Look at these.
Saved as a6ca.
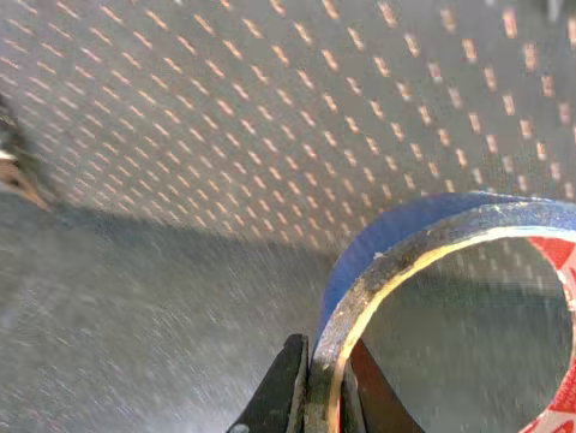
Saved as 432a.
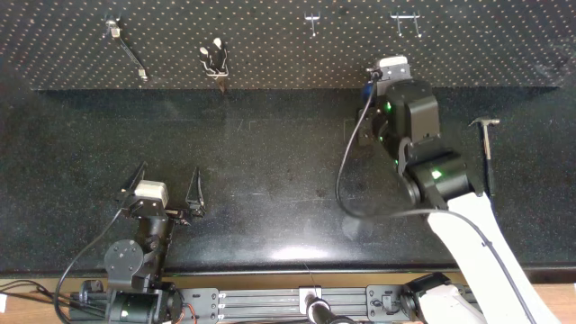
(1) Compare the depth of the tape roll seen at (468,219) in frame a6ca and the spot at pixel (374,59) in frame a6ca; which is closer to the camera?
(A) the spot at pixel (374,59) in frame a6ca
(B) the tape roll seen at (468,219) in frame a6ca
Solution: B
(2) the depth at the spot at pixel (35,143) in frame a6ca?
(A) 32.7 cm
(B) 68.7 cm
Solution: A
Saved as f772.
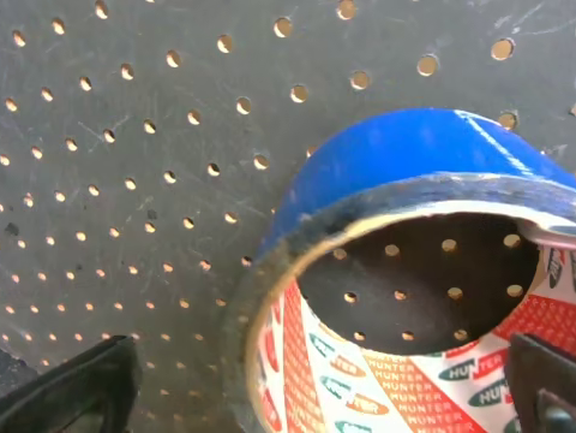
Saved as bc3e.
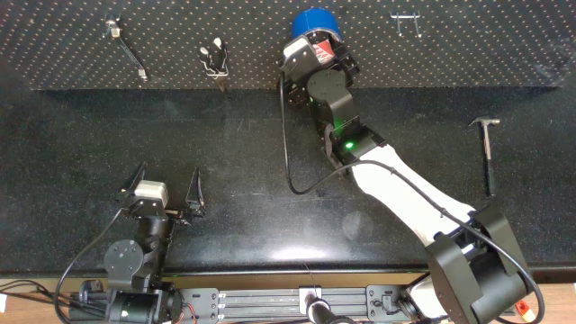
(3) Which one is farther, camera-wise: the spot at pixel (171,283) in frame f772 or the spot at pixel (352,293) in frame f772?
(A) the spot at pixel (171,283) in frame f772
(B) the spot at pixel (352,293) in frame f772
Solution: A
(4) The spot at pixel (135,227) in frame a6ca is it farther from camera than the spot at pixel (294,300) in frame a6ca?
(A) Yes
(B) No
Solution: A
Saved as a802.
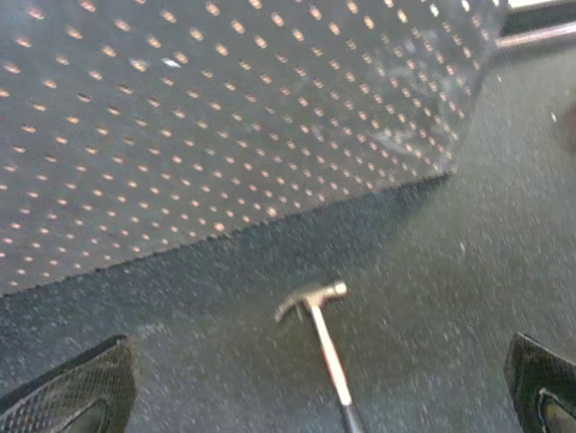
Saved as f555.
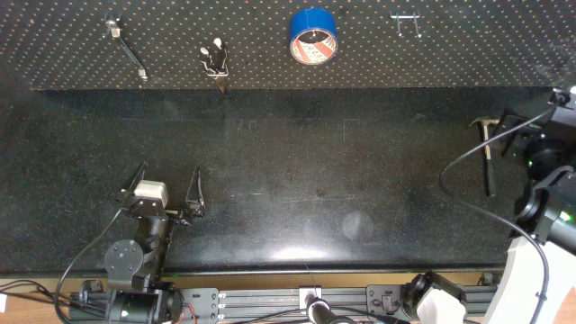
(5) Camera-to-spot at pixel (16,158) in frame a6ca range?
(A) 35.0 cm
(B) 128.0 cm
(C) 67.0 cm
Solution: A
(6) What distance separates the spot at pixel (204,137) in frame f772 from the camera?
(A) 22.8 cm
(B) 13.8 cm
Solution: B
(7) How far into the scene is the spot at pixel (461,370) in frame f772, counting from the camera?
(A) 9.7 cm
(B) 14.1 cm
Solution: B
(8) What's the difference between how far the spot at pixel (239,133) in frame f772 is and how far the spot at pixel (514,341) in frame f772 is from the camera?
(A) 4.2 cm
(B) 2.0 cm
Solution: A
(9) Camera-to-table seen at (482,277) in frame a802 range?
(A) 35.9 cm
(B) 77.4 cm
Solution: A
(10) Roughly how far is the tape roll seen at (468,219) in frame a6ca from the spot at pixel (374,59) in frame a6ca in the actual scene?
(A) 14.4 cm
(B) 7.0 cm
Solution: A
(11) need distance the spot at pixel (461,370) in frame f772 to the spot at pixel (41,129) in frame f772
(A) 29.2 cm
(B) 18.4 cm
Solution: B
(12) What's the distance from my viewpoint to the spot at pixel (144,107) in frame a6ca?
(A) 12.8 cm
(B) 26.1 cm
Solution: B
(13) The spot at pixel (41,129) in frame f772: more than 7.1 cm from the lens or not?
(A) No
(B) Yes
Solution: B
